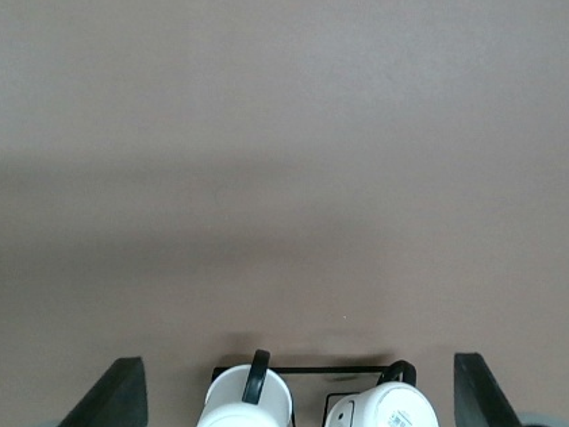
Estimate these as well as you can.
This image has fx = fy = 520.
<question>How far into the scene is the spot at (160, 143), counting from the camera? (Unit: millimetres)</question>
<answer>602</answer>
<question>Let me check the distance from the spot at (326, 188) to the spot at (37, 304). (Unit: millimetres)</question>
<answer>366</answer>
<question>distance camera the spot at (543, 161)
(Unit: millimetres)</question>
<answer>583</answer>
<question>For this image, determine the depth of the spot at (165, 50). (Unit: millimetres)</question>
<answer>579</answer>
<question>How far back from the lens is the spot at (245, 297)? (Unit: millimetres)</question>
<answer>638</answer>
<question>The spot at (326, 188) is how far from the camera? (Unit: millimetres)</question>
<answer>604</answer>
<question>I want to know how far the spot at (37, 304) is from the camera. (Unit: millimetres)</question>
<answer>651</answer>
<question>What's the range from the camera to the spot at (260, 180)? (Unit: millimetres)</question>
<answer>606</answer>
